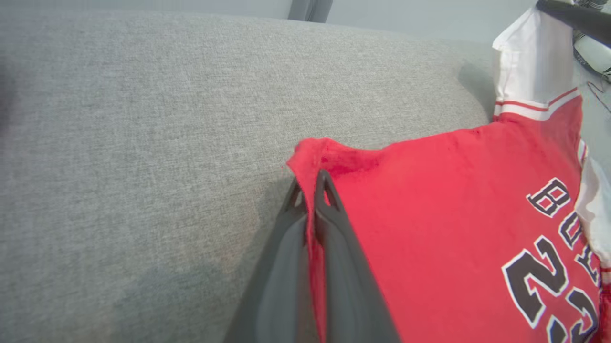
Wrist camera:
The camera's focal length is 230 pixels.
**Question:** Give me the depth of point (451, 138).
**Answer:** 7.3 in.

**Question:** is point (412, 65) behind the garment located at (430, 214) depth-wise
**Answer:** Yes

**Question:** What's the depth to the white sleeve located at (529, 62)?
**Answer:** Looks like 8.3 in.

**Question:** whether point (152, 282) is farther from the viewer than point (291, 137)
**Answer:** No

